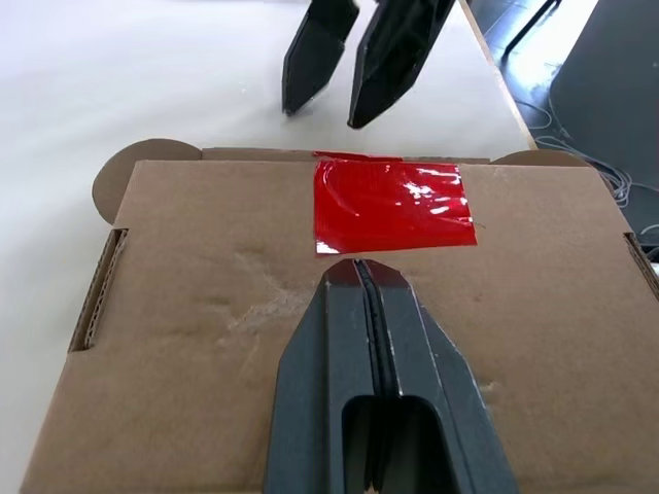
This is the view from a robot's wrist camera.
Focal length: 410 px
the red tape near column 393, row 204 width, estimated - 48 mm
